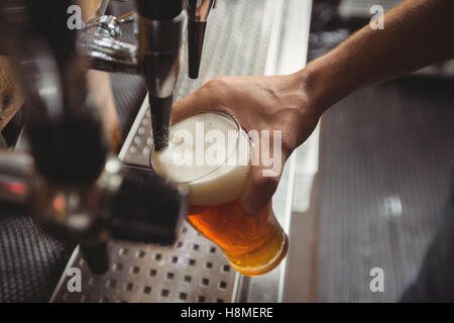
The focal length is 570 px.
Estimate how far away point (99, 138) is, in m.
0.29
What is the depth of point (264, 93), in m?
0.60
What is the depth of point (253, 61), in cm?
73.2
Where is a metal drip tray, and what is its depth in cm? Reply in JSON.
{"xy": [157, 274], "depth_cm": 57.5}
